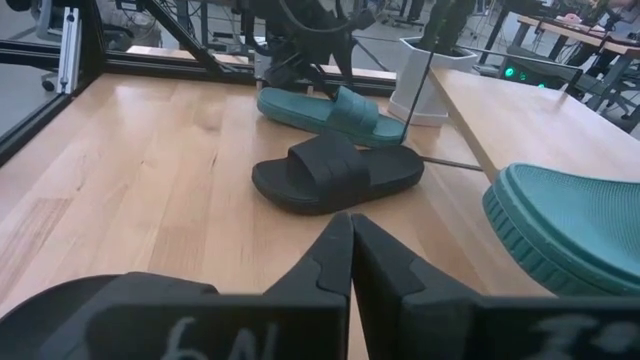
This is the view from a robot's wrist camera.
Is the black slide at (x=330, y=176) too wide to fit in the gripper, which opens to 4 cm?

yes

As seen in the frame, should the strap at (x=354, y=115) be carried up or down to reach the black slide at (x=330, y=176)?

down

